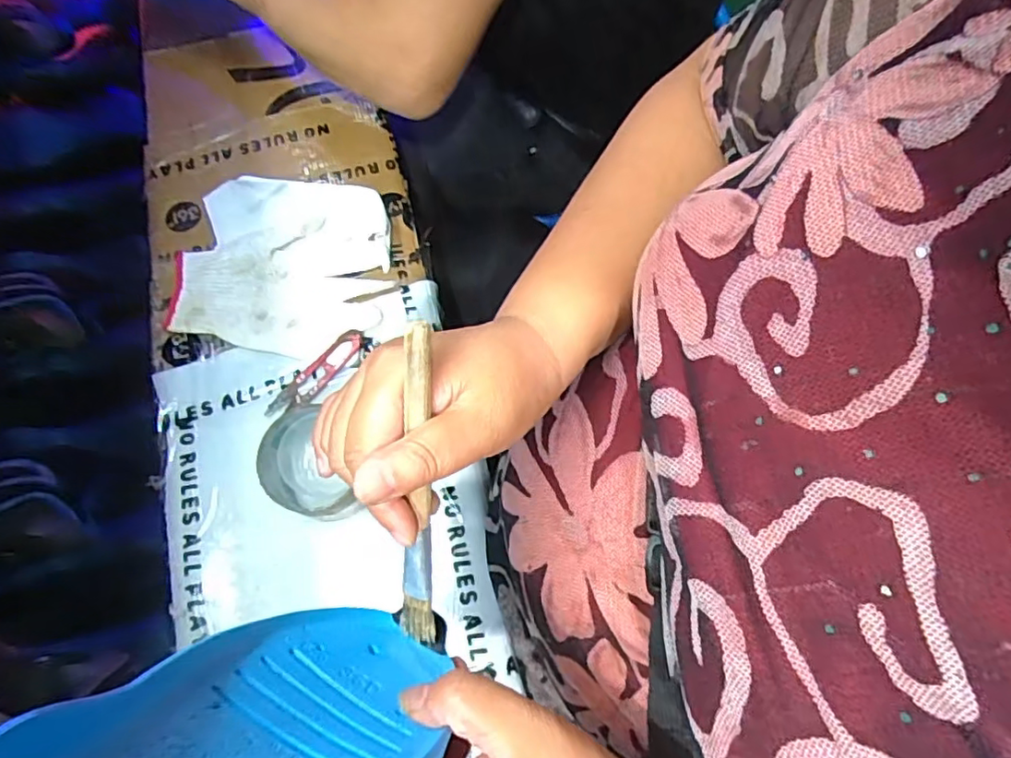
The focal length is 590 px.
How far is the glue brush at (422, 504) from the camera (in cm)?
25.5
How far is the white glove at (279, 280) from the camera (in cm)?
53.5
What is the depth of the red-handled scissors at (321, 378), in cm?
50.6
